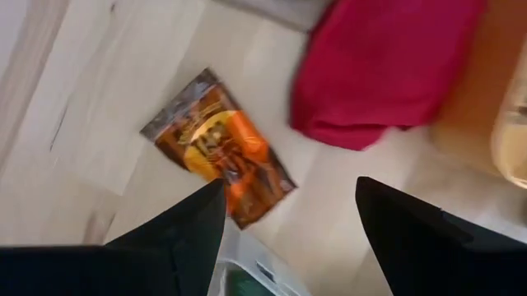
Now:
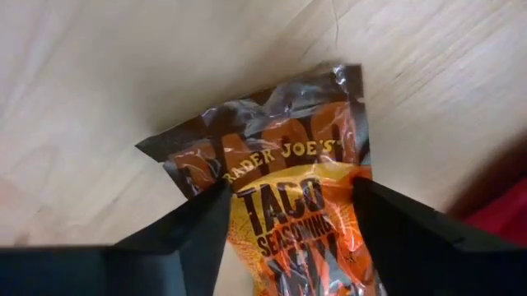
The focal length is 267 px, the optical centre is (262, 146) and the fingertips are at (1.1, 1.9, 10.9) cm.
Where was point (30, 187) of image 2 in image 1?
[94, 178]
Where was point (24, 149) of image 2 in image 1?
[90, 158]
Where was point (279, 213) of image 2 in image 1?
[212, 145]
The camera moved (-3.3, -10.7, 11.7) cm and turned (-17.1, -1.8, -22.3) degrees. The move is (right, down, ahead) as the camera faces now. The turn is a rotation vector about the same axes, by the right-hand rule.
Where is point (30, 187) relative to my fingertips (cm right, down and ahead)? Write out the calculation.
Same point in image 1: (94, 178)
Lens distortion: small
With the camera's turn undone = (94, 178) rotated by (17.1, 1.8, 22.3) degrees = (114, 33)
Shift in y = 33 - 187 = -154 px
Pixels from centre = 33 - 146 = -113 px
Depth = (focal length * move down - pixels from centre * move ahead) / shift = (267 * (-10.7) - (-113) * 11.7) / (-154) = (-2856.9 - (-1322.1)) / (-154) = -1534.8 / (-154) = 10.0 cm
Right of the camera = (x - centre x) * depth / focal length = (30 - 262) * 10.0 / 267 = -8.7 cm
Down from the camera = (y - centre y) * depth / focal length = (187 - 146) * 10.0 / 267 = 1.5 cm
From the fingertips = (right, down, depth) - fingertips = (-8.7, 1.5, 10.0) - (1.1, 1.9, 10.9) = (-9.8, -0.4, -0.9) cm
Between the fingers? no
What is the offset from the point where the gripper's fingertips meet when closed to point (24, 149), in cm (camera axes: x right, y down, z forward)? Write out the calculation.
Same point in image 1: (90, 158)
Lens distortion: small
With the camera's turn undone = (90, 158) rotated by (17.1, 1.8, 22.3) degrees = (115, 10)
Shift in y = 10 - 149 = -139 px
Pixels from centre = 10 - 146 = -136 px
Depth = (focal length * move down - pixels from centre * move ahead) / shift = (267 * (-10.7) - (-136) * 11.7) / (-139) = (-2856.9 - (-1591.2)) / (-139) = -1265.7 / (-139) = 9.1 cm
Right of the camera = (x - centre x) * depth / focal length = (24 - 262) * 9.1 / 267 = -8.1 cm
Down from the camera = (y - centre y) * depth / focal length = (149 - 146) * 9.1 / 267 = 0.1 cm
From the fingertips = (right, down, depth) - fingertips = (-8.1, 0.1, 9.1) - (1.1, 1.9, 10.9) = (-9.2, -1.8, -1.8) cm
Between the fingers? no
